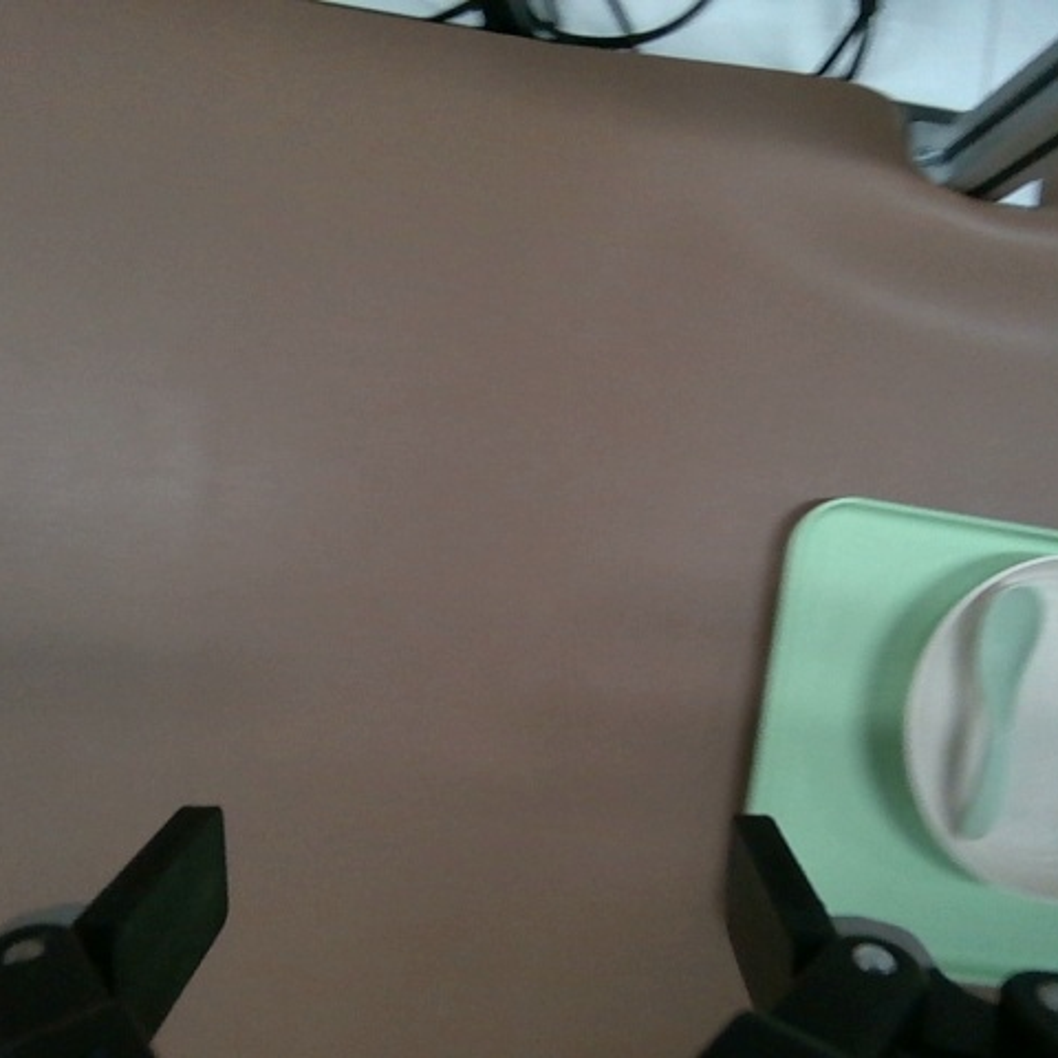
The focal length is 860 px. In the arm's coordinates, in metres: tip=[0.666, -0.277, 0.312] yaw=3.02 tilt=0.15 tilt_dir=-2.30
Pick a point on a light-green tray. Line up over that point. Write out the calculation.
Light-green tray: at (873, 571)
Where the gripper would land: (467, 670)
Error right in the picture ≈ 0.234 m
Error up in the picture ≈ 0.050 m
Picture right, in the arm's axes = (cos(yaw), sin(yaw)) = (cos(3.02), sin(3.02)) = (-0.993, 0.121)
Picture up, in the arm's axes = (-sin(yaw), cos(yaw)) = (-0.121, -0.993)
Move = error right × picture right + error up × picture up = 0.234 × (-0.993, 0.121) + 0.050 × (-0.121, -0.993) = (-0.238, -0.021) m
New position = tip + move = (0.666, -0.277) + (-0.238, -0.021) = (0.428, -0.298) m
Distance to move = √((-0.238)² + (-0.021)²) = 0.239 m
Lined up before the move (within 0.02 m)? 0.239 ≥ 0.02, so no
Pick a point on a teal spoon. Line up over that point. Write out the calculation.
Teal spoon: at (1006, 638)
Where the gripper would land: (467, 670)
Error right in the picture ≈ 0.304 m
Error up in the picture ≈ 0.011 m
Picture right, in the arm's axes = (cos(yaw), sin(yaw)) = (cos(3.02), sin(3.02)) = (-0.993, 0.121)
Picture up, in the arm's axes = (-sin(yaw), cos(yaw)) = (-0.121, -0.993)
Move = error right × picture right + error up × picture up = 0.304 × (-0.993, 0.121) + 0.011 × (-0.121, -0.993) = (-0.303, 0.026) m
New position = tip + move = (0.666, -0.277) + (-0.303, 0.026) = (0.363, -0.251) m
Distance to move = √((-0.303)² + 0.026²) = 0.304 m
Lined up before the move (within 0.02 m)? 0.304 ≥ 0.02, so no
